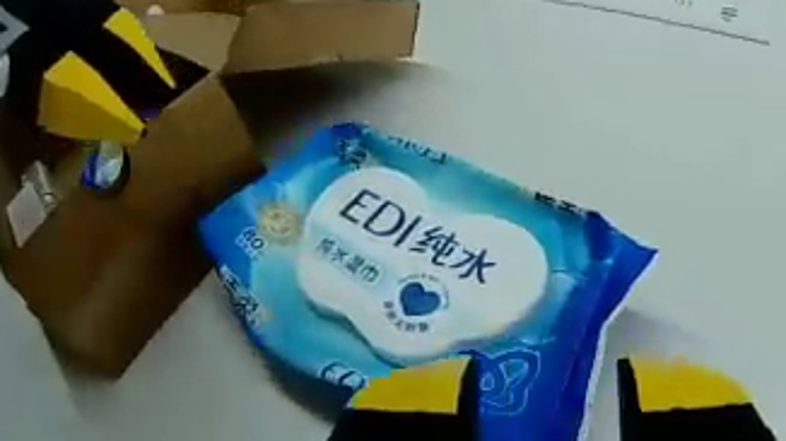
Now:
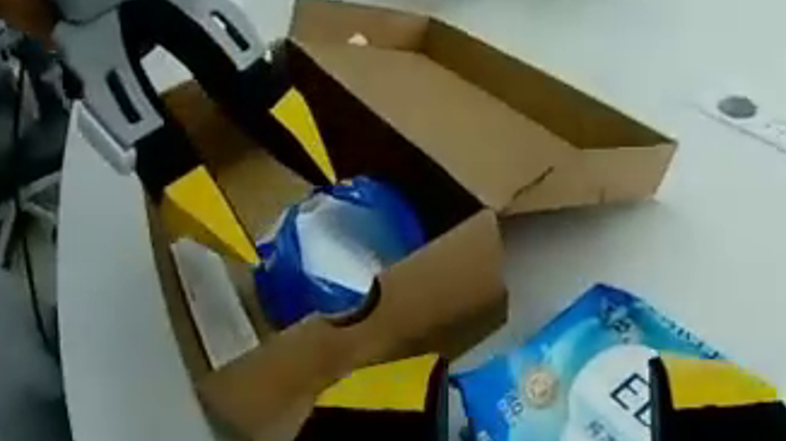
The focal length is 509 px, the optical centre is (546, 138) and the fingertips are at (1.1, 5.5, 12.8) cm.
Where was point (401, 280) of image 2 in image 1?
[147, 146]
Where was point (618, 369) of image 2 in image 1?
[349, 190]
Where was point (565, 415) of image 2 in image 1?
[302, 242]
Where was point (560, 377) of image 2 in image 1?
[300, 211]
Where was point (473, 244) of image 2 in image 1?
[207, 111]
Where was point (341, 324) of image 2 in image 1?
[109, 193]
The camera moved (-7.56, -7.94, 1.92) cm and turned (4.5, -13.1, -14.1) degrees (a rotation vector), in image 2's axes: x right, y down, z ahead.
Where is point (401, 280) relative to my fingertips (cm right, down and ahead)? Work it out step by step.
Match in image 1: (147, 146)
Lens distortion: too large to triangulate
Depth ≈ 20.0 cm
Right of the camera ≈ -6.0 cm
Down from the camera ≈ 5.9 cm
Offset = (right, down, depth) - fingertips = (-6.0, 5.9, 20.0) - (1.1, 5.5, 12.8) = (-7.1, 0.4, 7.2) cm
Would the fingertips close on that exact spot? no
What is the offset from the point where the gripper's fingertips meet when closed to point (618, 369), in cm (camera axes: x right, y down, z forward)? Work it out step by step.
Match in image 1: (349, 190)
Lens distortion: too large to triangulate
Depth ≈ 21.1 cm
Right of the camera ≈ 3.2 cm
Down from the camera ≈ 10.4 cm
Offset = (right, down, depth) - fingertips = (3.2, 10.4, 21.1) - (1.1, 5.5, 12.8) = (2.1, 4.9, 8.3) cm
Would the fingertips close on that exact spot? no
